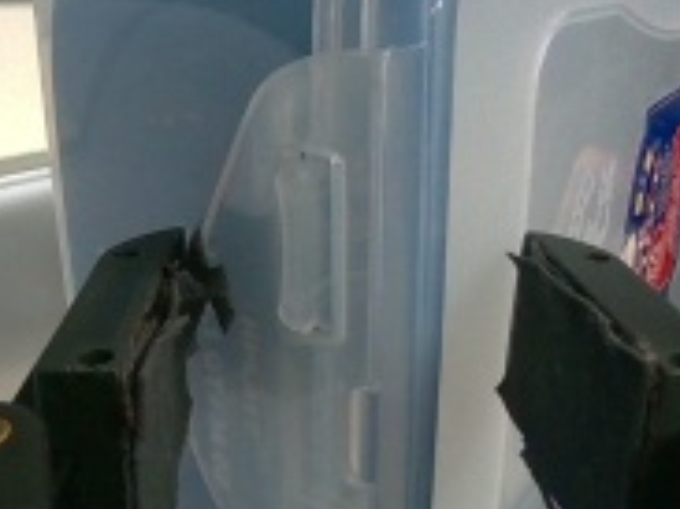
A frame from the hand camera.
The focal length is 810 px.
The spot at column 559, row 169 is further than the spot at column 644, row 354 by how much?
Something like 7 centimetres.
How far away does the spot at column 421, row 13 sit from the point where this was shot?
It's roughly 9 centimetres from the lens.
How far does the spot at column 421, row 13 sit from the spot at column 451, row 310?
~4 centimetres
How distant is the spot at column 76, row 417 from the spot at column 596, row 399?
It comes to 5 centimetres.
Distance from camera: which is greater, the spot at column 76, row 417 or the spot at column 451, row 310?
The spot at column 451, row 310 is further.
